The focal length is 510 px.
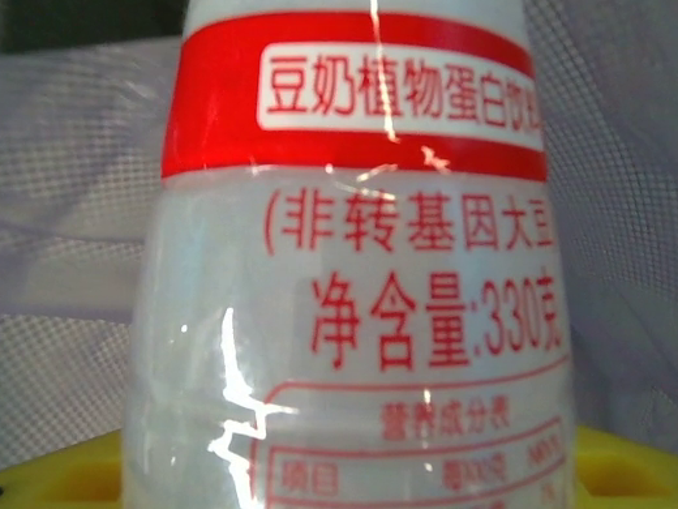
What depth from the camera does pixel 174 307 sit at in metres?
0.061

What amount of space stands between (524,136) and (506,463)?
0.131 ft

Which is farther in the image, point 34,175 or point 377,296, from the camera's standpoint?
point 34,175

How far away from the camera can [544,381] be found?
0.062 meters

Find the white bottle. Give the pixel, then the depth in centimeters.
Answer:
(351, 289), 5.5 centimeters

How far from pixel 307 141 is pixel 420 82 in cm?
1.5

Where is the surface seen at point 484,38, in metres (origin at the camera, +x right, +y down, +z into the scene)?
(0.018, -0.027, 0.063)

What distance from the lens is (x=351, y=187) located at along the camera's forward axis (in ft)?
0.186

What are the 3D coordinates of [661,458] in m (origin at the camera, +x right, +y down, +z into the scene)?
(0.044, 0.028, 0.069)

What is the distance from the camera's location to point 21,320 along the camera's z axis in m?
0.161

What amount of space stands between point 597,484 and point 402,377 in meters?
0.041

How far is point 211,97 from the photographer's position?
62mm

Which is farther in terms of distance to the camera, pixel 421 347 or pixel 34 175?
pixel 34 175

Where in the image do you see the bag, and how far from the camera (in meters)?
(39, 249), 0.154 meters

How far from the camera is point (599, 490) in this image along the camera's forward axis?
7.3 centimetres

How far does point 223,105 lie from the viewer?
61 mm

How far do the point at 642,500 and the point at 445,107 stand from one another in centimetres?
5.1

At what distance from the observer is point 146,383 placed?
0.061m
